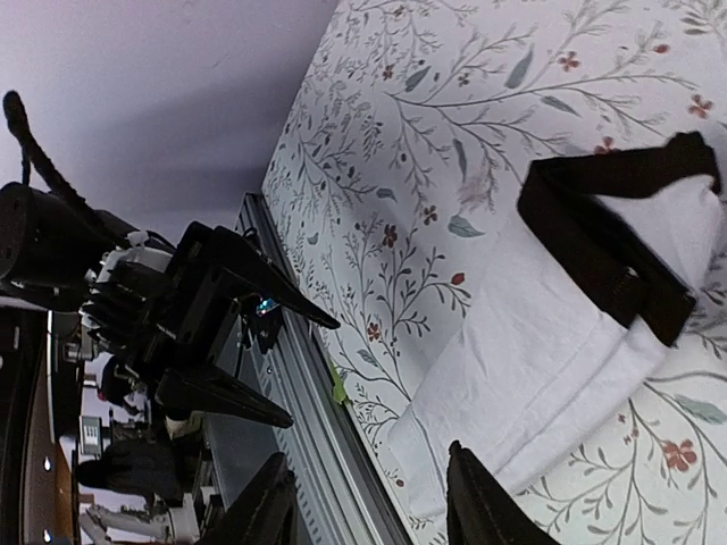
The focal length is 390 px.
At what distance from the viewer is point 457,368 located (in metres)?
0.208

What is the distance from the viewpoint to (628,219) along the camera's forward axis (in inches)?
5.63

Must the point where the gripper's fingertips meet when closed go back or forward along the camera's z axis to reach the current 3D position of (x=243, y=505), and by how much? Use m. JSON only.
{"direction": "back", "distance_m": 0.027}

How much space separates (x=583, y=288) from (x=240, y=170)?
62.6cm

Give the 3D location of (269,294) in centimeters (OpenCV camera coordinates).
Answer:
(-5.3, 1.4, 21.0)

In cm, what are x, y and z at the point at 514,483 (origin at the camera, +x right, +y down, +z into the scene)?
(7.1, 10.3, 15.8)

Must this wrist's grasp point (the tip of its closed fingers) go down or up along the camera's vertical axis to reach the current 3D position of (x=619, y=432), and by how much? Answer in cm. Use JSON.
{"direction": "down", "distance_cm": 2.1}

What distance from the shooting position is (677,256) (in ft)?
0.418

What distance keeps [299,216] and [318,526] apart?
35.2 centimetres

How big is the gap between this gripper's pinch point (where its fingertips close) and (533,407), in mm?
98

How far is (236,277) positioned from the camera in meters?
0.205

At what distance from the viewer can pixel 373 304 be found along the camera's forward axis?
313mm

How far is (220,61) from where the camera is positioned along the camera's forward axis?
511 mm

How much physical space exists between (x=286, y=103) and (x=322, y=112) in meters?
0.190

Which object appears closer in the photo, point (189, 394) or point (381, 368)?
point (189, 394)

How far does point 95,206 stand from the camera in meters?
0.592

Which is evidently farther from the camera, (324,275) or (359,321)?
(324,275)

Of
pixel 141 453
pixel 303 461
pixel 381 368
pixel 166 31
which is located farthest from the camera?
pixel 141 453

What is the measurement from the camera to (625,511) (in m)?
0.126

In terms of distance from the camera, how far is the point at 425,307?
10.31 inches

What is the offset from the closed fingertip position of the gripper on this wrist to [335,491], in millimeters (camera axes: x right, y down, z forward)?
(-30, 156, 232)

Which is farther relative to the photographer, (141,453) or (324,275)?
(141,453)

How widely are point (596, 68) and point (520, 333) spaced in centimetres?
14.8

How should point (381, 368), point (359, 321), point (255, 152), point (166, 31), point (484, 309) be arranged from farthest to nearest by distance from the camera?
point (255, 152) → point (166, 31) → point (359, 321) → point (381, 368) → point (484, 309)

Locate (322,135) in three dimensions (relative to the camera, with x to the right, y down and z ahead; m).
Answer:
(-0.051, -0.159, 0.438)

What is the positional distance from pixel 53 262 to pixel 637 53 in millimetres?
334

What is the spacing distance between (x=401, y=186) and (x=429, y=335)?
0.119 metres
